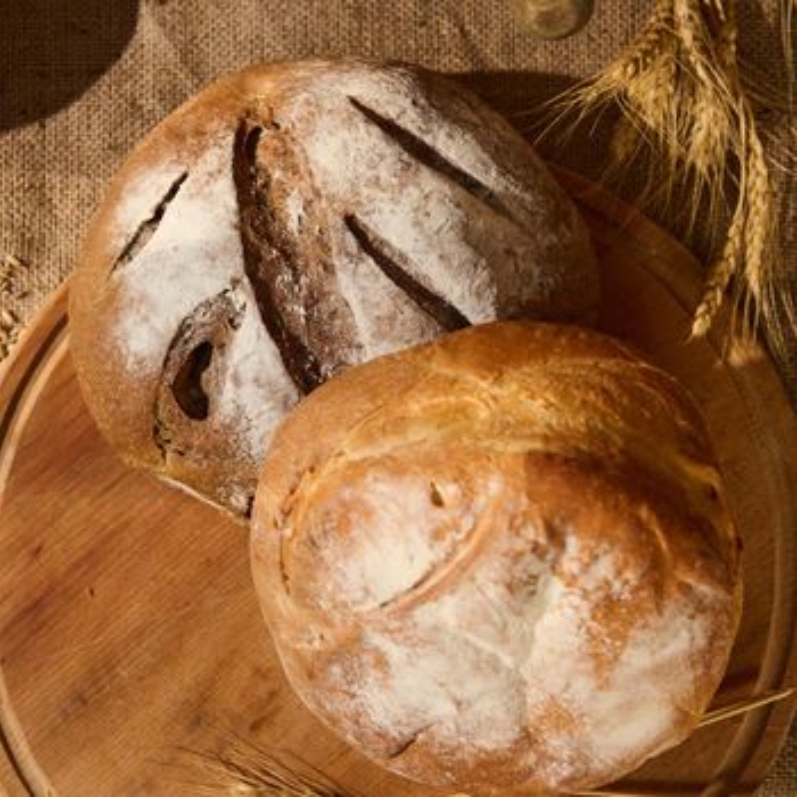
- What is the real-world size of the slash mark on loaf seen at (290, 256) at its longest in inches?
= 4.1
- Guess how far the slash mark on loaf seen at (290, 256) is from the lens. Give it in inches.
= 29.5
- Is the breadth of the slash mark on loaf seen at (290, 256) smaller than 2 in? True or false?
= true
